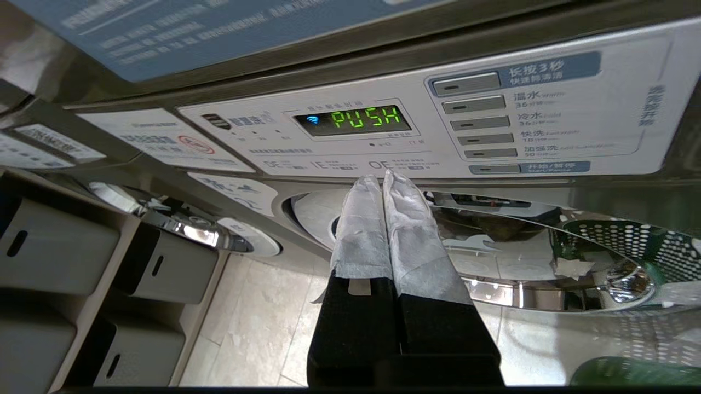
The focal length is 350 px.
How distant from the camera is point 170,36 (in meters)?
0.17

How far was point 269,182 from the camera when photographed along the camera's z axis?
0.35 m

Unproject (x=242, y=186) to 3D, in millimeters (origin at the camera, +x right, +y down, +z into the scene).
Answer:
(-124, -11, 406)

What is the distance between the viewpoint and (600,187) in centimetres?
20.6

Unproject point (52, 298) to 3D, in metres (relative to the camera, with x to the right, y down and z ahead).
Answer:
(-1.044, 0.362, 1.229)

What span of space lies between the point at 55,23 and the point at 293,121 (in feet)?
0.45

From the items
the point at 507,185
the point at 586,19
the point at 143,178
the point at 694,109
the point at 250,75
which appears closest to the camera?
the point at 586,19

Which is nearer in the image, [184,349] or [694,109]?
[694,109]

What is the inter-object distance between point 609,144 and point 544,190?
0.203ft

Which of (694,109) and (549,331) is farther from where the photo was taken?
(549,331)

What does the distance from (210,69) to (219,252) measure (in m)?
1.52

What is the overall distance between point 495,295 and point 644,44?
0.60 m

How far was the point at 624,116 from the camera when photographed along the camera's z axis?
147 mm

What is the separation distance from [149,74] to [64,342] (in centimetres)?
132.1

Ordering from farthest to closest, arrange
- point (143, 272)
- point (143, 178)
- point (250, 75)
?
point (143, 272) → point (143, 178) → point (250, 75)

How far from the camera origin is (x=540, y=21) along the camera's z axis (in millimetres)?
115

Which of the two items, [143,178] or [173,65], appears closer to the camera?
[173,65]

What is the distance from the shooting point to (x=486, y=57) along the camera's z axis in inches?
5.30

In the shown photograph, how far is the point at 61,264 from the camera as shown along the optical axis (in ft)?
3.64

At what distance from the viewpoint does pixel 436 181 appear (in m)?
0.25

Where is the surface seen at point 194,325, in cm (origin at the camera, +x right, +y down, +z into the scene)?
(-67.0, 55.8, 150.7)

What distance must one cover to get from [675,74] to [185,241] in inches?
61.30

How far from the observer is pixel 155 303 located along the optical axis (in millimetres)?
1558
